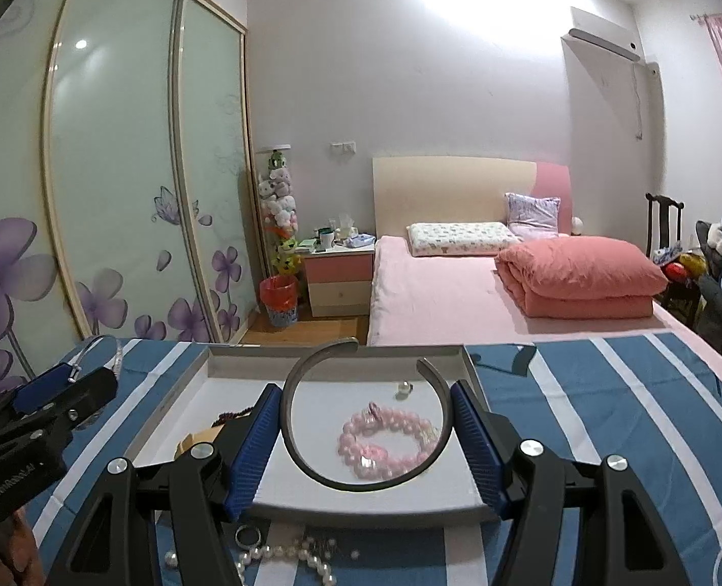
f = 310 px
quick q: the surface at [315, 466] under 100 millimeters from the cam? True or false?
false
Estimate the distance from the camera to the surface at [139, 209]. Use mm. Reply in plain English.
The distance between the lens and the surface at [139, 209] is 1057 millimeters.
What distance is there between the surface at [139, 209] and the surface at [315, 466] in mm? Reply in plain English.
The straight-line distance between the surface at [139, 209] and the surface at [315, 466] is 1320 millimeters.
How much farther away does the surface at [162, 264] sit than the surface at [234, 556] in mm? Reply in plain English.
The depth gap between the surface at [234, 556] and the farther surface at [162, 264] is 1077 millimeters.
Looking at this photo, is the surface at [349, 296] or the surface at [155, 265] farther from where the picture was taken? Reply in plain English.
Between the surface at [349, 296] and the surface at [155, 265], the more distant from the lens is the surface at [349, 296].
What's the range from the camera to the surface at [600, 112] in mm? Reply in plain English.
The depth of the surface at [600, 112] is 1641 millimeters.
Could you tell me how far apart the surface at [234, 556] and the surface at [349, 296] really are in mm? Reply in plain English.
Measured point to point, the surface at [234, 556] and the surface at [349, 296] are 1889 millimeters apart.
